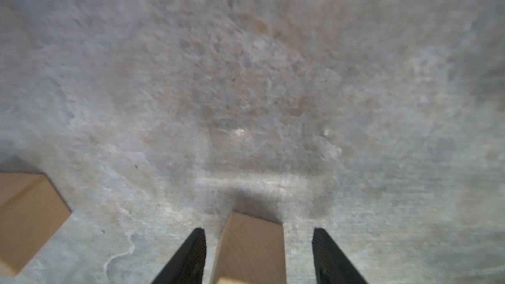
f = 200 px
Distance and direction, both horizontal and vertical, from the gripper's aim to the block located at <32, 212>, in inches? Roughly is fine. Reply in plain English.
4 inches left and 1 inch up in the gripper's own frame.

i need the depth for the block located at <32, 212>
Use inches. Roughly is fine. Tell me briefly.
About 4 inches.

